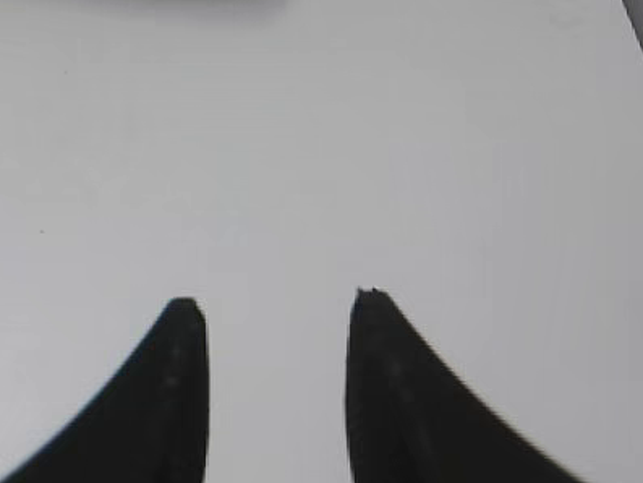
Measured from the camera, the spot at pixel (302, 240) is 15.9 inches away.
Comparing the spot at pixel (272, 88) and the spot at pixel (89, 328), the more distant object is the spot at pixel (272, 88).
In camera coordinates, the spot at pixel (227, 86) has a depth of 18.0 inches.
The straight-line distance between the spot at pixel (227, 86) and the spot at pixel (89, 328) is 6.7 inches.
